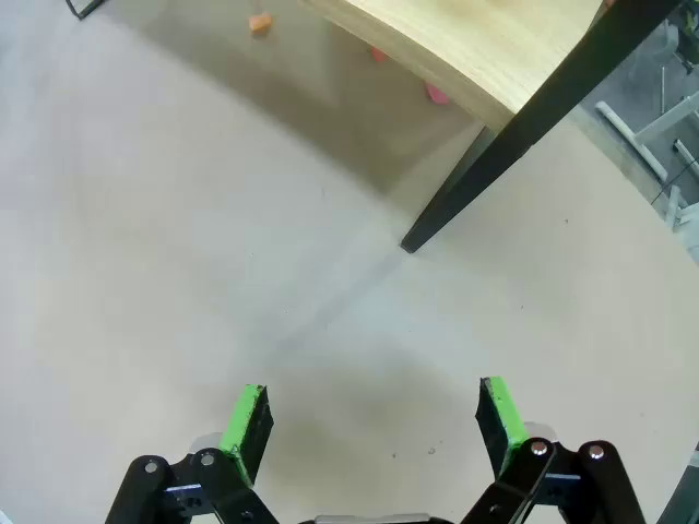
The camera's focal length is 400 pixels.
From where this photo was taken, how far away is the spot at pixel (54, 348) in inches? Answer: about 9.1 inches
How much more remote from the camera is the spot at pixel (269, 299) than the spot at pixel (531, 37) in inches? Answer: about 5.3 inches
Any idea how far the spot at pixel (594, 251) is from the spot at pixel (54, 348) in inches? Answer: about 17.1 inches
